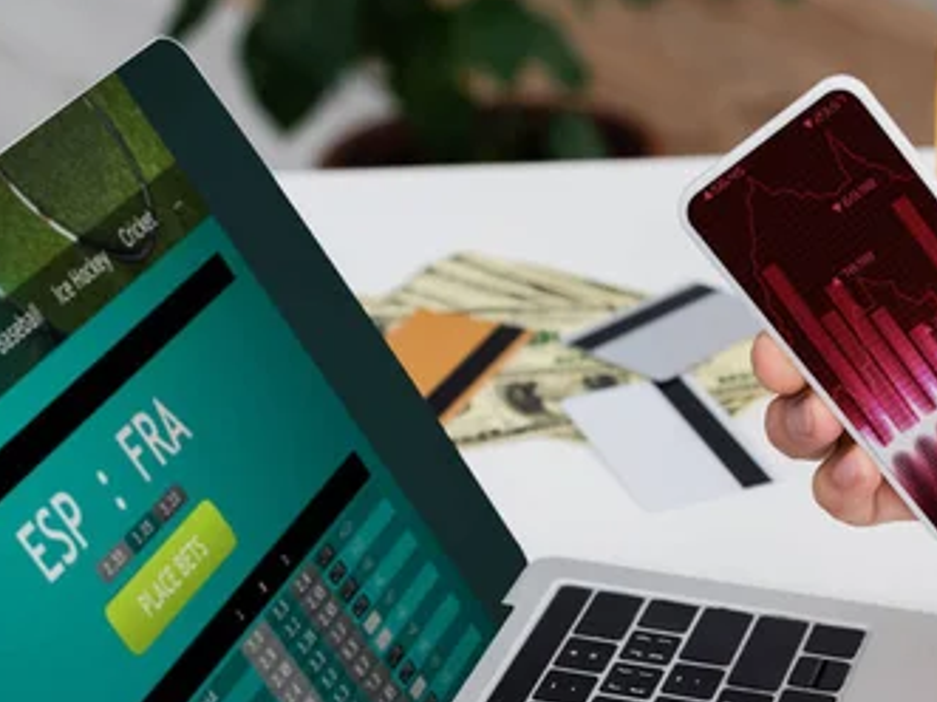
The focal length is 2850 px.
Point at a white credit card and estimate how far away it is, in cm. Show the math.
Pixel: (666, 442)
Opposite edges: (564, 403), (768, 482)
Size in pixels = sqrt((768 - 564)^2 + (482 - 403)^2) = 219 px
Actual size ≈ 7.5 cm
Distance from the camera = focal length * actual size / size in pixels = 2850 * 7.5 / 219 = 97.6 cm
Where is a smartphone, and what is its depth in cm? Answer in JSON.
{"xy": [898, 315], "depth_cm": 85.0}
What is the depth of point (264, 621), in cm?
79.2
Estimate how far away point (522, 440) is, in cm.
98.5
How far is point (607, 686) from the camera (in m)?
0.843
